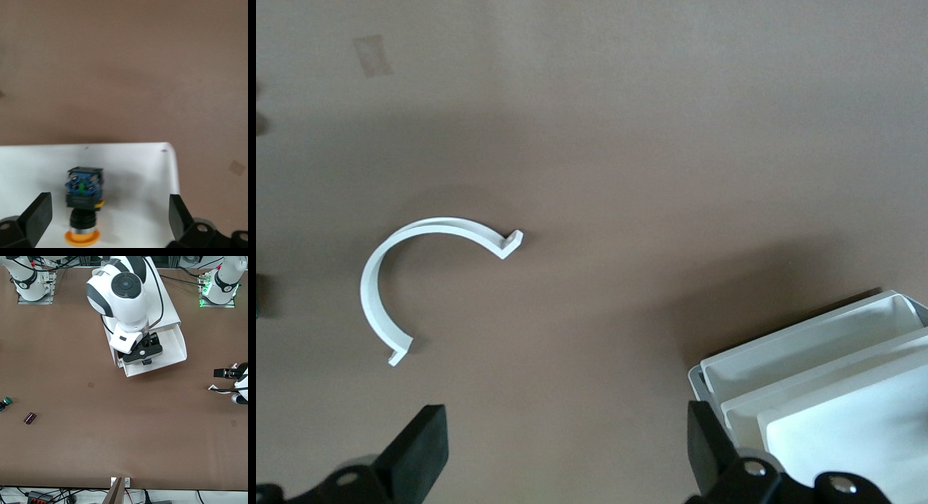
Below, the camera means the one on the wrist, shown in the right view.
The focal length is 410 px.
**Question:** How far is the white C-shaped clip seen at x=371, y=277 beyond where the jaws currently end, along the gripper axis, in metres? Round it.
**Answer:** 0.23 m along the approach axis.

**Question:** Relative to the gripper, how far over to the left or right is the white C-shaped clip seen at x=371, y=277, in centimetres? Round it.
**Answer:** Roughly 21 cm to the left for the white C-shaped clip seen at x=371, y=277.

